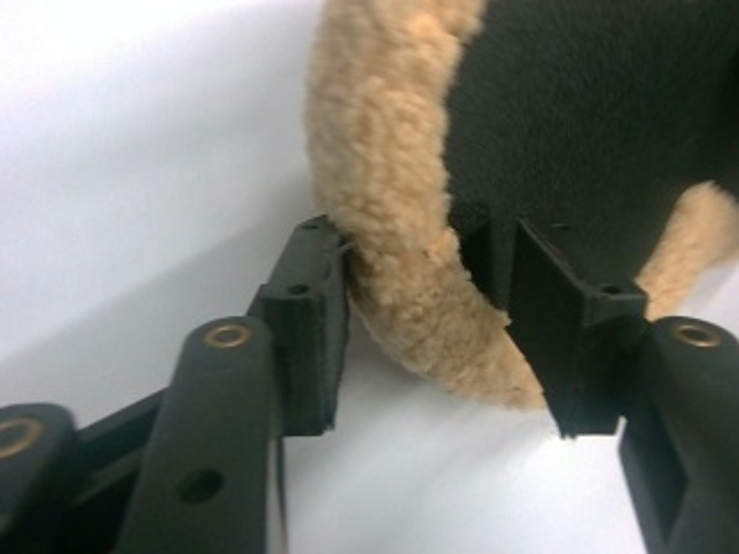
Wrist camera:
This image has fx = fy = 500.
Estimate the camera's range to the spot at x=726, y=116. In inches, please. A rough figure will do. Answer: About 6 inches.
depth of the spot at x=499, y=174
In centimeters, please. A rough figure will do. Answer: About 12 centimeters.
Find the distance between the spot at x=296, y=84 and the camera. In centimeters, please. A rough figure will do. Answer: About 15 centimeters.
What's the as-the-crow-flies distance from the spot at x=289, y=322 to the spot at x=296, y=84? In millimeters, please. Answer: About 95 millimeters.
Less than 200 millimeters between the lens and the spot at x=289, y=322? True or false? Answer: True.
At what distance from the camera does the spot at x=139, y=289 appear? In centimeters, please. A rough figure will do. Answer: About 11 centimeters.
